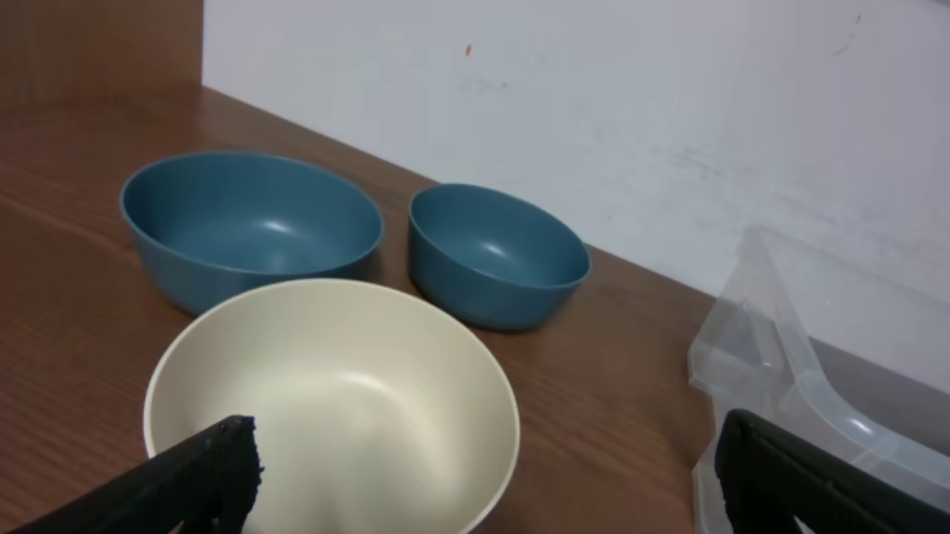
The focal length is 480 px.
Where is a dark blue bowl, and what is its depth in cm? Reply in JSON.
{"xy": [248, 220], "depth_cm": 41.0}
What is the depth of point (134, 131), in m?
0.511
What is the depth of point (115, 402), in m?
0.257
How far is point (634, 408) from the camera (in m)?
0.384
